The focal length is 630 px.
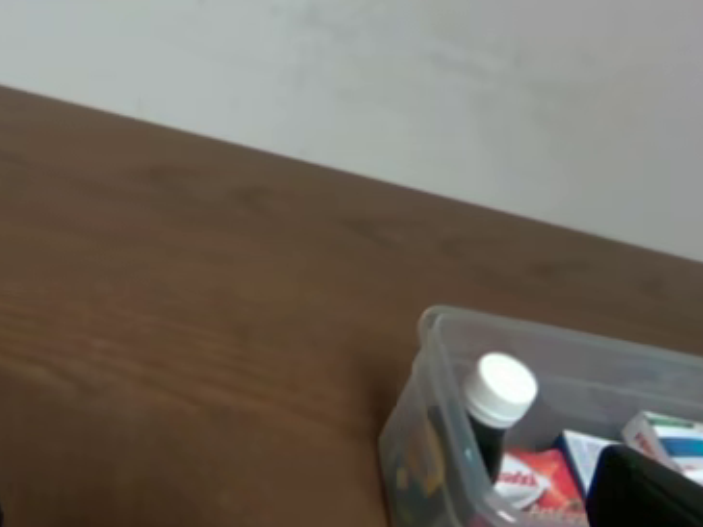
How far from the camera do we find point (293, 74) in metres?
0.602

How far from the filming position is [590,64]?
63.4 cm

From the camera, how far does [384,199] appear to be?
25.80 inches

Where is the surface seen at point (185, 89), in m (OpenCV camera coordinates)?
(-0.163, -0.171, 0.598)

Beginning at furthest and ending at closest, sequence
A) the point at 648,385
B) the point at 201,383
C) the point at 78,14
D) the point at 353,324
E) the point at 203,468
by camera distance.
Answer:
the point at 78,14
the point at 353,324
the point at 648,385
the point at 201,383
the point at 203,468

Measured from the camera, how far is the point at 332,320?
470 mm

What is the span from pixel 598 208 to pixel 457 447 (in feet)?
1.763

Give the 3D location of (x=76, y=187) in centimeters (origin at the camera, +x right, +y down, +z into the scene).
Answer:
(-22.5, -6.2, 48.8)

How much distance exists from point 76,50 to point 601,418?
21.02 inches

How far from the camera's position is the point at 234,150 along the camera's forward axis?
0.629 m

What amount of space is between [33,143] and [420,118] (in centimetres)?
37.1

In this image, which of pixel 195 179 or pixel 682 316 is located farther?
pixel 682 316

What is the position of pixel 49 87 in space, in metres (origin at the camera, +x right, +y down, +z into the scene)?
(-0.295, -0.172, 0.578)

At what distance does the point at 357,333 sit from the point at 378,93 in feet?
0.888

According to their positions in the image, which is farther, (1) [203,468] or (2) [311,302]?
(2) [311,302]

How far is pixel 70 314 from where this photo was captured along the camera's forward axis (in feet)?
1.249

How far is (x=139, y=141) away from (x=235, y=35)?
0.441ft

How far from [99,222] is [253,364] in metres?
0.172

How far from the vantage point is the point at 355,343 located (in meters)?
0.460

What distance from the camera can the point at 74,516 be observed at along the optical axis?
284mm

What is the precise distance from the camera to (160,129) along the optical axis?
1.999 ft

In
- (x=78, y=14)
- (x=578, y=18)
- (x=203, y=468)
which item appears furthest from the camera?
(x=578, y=18)

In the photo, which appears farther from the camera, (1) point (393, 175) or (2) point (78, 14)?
(1) point (393, 175)
